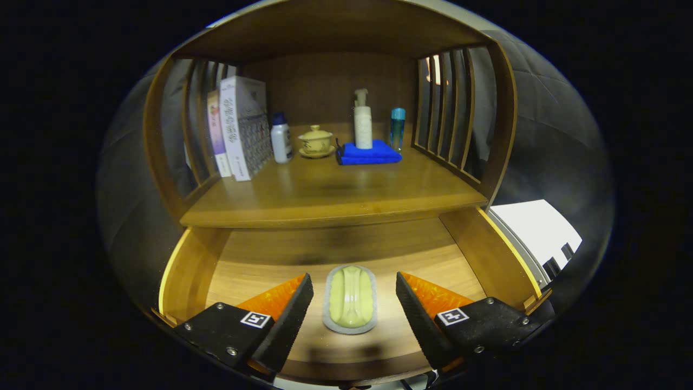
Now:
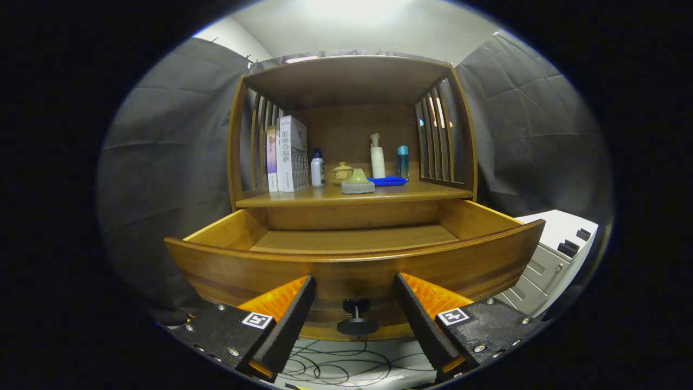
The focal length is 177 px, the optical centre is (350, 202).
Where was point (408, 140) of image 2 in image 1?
[404, 98]
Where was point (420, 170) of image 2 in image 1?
[414, 134]
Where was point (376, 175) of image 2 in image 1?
[360, 143]
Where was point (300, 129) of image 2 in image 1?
[255, 89]
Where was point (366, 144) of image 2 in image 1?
[348, 100]
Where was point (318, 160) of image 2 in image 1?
[281, 128]
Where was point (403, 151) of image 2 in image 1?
[398, 116]
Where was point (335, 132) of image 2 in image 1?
[305, 85]
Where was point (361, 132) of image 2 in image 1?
[342, 86]
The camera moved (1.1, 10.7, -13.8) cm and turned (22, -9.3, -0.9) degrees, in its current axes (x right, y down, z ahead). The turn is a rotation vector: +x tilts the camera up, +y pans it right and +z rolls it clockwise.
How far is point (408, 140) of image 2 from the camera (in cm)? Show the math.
Same point in image 1: (404, 98)
Lens distortion: too large to triangulate
Depth by eye ≈ 63.1 cm
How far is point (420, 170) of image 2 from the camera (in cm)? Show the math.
Same point in image 1: (414, 134)
Lens distortion: too large to triangulate
Depth by eye ≈ 64.3 cm
